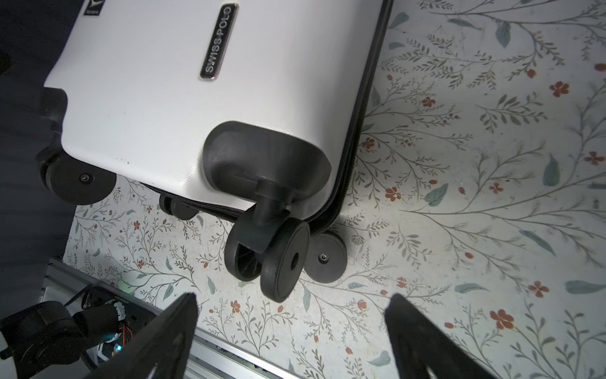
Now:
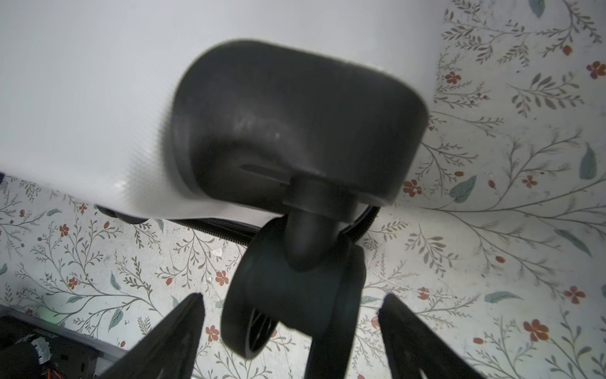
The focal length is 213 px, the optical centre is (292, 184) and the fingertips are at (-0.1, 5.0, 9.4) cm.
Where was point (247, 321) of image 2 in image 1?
[234, 250]
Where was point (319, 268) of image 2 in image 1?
[268, 224]
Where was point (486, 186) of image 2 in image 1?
[456, 192]
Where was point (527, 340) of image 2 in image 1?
[493, 327]
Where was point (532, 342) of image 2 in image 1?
[498, 329]
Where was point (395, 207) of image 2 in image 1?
[378, 210]
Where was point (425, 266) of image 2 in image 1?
[403, 259]
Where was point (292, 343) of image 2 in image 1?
[294, 318]
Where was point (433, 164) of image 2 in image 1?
[411, 174]
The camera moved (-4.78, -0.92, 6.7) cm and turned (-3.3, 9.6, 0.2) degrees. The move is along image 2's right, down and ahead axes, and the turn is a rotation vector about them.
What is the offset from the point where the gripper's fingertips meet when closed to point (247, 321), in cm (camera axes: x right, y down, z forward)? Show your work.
Same point in image 1: (234, 250)
Lens distortion: small
With the camera's turn undone = (234, 250) rotated by (3.3, -9.6, -0.2) degrees = (195, 241)
Parallax in y = 241 − 321 = -80 px
Pixels from centre = 241 − 184 = 57 px
Depth = (focal length × move down − pixels from centre × move ahead) ÷ parallax = (213 × (-0.92) − 57 × 6.7) ÷ (-80) = (-195.96 − 381.9) ÷ (-80) = -577.86 ÷ (-80) = 7.2 cm
Right of the camera ≈ -1.5 cm
Down from the camera ≈ 4.3 cm
From the fingertips = (right, down, depth) − fingertips = (-1.5, 4.3, 7.2) − (-0.1, 5.0, 9.4) = (-1.4, -0.7, -2.2) cm
If I closed now, would that point be between the fingertips? maybe
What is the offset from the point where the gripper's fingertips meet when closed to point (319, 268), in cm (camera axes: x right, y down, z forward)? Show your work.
Same point in image 1: (268, 224)
Lens distortion: small
With the camera's turn undone = (268, 224) rotated by (3.3, -9.6, -0.2) degrees = (231, 213)
Parallax in x = 231 − 319 = -88 px
Pixels from centre = 231 − 292 = -61 px
Depth = (focal length × move right − pixels from centre × move ahead) ÷ parallax = (213 × (-4.78) − (-61) × 6.7) ÷ (-88) = (-1018.14 − (-408.7)) ÷ (-88) = -609.44 ÷ (-88) = 6.9 cm
Right of the camera = (x − centre x) × depth ÷ focal length = (319 − 292) × 6.9 ÷ 213 = 0.9 cm
Down from the camera = (y − centre y) × depth ÷ focal length = (268 − 184) × 6.9 ÷ 213 = 2.7 cm
From the fingertips = (right, down, depth) − fingertips = (0.9, 2.7, 6.9) − (-0.1, 5.0, 9.4) = (1.0, -2.3, -2.5) cm
If I closed now, would that point be between the fingertips? no
